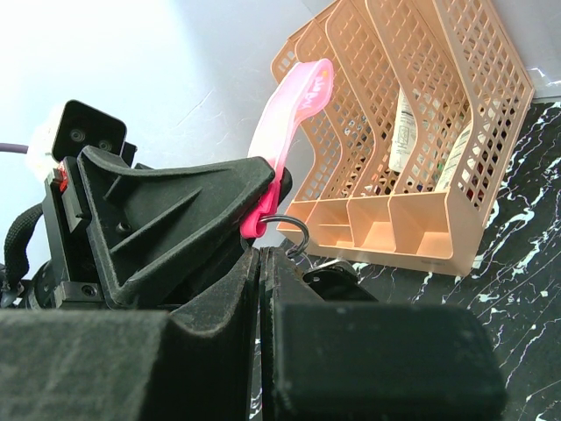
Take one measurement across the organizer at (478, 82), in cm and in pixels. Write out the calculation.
True size ≈ 34.8 cm
Opposite edges: (308, 137), (516, 137)
Size in pixels = 516 - 308 = 208 px
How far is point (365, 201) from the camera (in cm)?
50.6
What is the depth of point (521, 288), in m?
0.358
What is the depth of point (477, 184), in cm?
42.9
